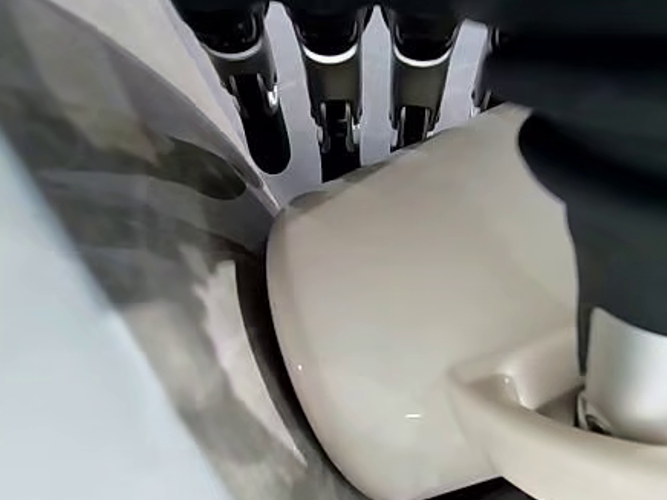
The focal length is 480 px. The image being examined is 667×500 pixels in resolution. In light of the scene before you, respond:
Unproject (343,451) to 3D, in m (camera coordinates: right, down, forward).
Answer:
(0.002, 0.039, 0.091)

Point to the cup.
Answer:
[406,308]

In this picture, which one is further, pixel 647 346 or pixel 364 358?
pixel 364 358

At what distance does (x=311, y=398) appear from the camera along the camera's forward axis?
9.4 cm

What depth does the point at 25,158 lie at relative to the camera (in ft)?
0.209

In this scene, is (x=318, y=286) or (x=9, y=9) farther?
(x=318, y=286)

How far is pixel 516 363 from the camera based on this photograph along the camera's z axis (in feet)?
0.267

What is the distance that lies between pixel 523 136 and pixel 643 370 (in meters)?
0.035

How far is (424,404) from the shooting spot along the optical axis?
0.087 m

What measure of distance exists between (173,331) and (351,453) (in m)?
0.041

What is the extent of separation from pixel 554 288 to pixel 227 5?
0.240ft

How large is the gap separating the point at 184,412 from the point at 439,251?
51 mm

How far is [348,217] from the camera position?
0.101m

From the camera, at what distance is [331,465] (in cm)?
10.2

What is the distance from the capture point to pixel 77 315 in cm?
6.0

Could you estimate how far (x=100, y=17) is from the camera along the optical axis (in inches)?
3.98

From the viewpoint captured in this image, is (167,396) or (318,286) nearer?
(167,396)

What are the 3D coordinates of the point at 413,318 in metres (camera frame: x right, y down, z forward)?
(0.015, 0.013, 0.089)
